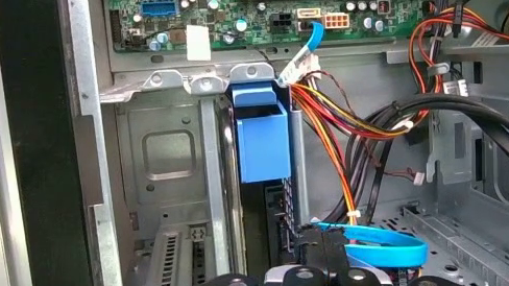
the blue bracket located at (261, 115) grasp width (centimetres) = 2.2
